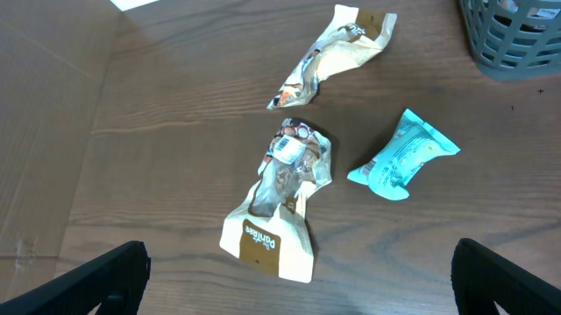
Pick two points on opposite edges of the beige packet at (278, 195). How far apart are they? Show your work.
Real span ≈ 22.3 cm
Opposite edges: (263, 270), (294, 119)
Span in the image = √((294 − 263)² + (270 − 119)²) = 154 px
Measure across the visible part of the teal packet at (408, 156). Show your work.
Real span ≈ 11.4 cm
Opposite edges: (376, 193), (434, 128)
Span in the image = √((434 − 376)² + (193 − 128)²) = 87 px
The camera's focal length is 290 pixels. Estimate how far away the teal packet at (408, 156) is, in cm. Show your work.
Depth = focal length × real span ÷ span in the image = 290 × 11.4 ÷ 87 = 38.0 cm
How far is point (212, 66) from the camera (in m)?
0.563
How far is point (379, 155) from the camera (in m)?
0.358
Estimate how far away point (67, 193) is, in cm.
57.9
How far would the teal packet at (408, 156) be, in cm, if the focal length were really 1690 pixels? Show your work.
Depth = focal length × real span ÷ span in the image = 1690 × 11.4 ÷ 87 = 221.4 cm
